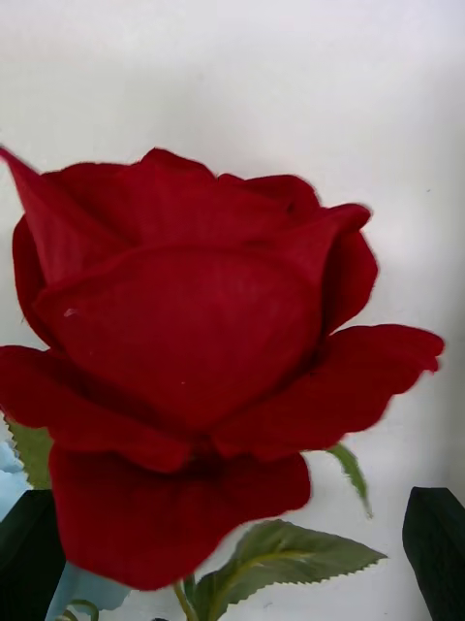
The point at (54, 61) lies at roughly 9.9cm from the camera.
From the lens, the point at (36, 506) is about 8.6cm away.
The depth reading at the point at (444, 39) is 10.0cm.
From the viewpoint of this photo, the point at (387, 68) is 10.2cm away.
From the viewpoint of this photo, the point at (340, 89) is 10.3cm away.
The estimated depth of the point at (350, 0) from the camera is 9.7cm.
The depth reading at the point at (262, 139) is 10.6cm.
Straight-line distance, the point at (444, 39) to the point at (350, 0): 2.7cm.
